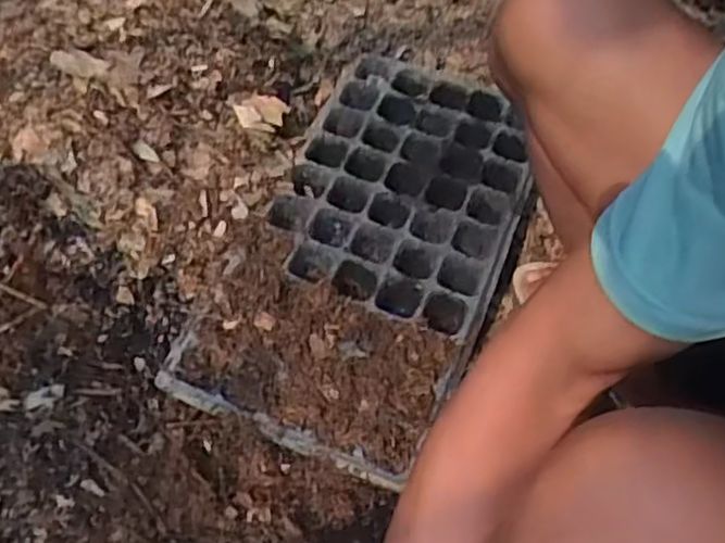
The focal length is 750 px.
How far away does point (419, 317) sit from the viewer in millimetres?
790

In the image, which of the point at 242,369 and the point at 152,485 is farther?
the point at 242,369

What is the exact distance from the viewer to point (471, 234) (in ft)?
2.843

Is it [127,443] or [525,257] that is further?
[525,257]

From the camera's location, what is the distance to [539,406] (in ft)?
1.433

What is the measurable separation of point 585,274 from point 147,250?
51.3 centimetres

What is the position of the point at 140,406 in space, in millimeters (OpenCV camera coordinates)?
(-219, 134, 743)

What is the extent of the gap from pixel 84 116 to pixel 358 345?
1.213 ft

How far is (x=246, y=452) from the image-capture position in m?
0.757

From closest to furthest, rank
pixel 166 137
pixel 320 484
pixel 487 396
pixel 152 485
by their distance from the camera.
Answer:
pixel 487 396, pixel 152 485, pixel 320 484, pixel 166 137

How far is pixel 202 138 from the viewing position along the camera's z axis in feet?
2.767

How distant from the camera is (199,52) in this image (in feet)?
2.732

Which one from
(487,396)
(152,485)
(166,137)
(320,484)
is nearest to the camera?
(487,396)

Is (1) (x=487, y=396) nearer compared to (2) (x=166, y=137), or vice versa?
(1) (x=487, y=396)

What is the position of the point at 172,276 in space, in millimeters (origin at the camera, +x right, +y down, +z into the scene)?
(-203, 5, 804)

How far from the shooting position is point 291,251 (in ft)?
2.753

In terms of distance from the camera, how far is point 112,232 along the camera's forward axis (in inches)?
30.73

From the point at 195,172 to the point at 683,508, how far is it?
0.675 m

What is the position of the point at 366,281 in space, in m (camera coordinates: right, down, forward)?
(0.005, 0.012, 0.846)

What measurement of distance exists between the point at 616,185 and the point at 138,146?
0.503m

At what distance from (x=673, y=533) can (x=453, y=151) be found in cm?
70.2

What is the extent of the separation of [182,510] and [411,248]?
14.49 inches

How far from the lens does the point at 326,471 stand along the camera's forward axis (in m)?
0.753
